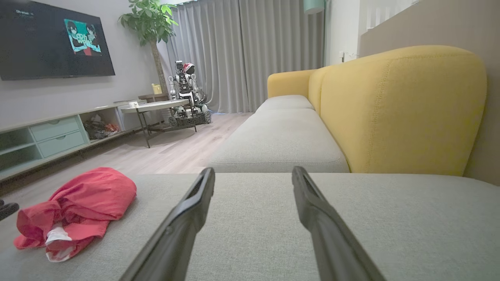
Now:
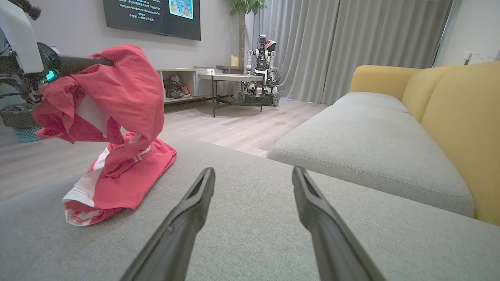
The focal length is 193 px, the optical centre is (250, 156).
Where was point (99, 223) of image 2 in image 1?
[76, 255]
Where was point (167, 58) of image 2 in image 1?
[81, 99]
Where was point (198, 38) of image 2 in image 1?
[112, 73]
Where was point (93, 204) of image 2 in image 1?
[70, 239]
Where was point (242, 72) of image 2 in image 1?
[167, 97]
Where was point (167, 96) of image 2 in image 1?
[91, 139]
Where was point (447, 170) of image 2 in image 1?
[327, 146]
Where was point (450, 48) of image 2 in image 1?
[331, 50]
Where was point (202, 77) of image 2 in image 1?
[126, 111]
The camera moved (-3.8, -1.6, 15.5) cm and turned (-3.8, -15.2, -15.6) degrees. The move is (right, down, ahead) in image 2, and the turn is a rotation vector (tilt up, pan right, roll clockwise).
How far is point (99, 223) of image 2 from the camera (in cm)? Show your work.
Match in image 1: (76, 255)
Lens distortion: too large to triangulate
Depth by eye ≈ 25.4 cm
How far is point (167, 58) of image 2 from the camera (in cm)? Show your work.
Match in image 1: (81, 99)
Lens distortion: small
Without the rotation = (81, 99) rotated by (3.8, 15.2, 15.6) degrees = (171, 63)
Disparity in y = 63 − 58 = 5 px, too small to triangulate
Depth by eye ≈ 247.2 cm
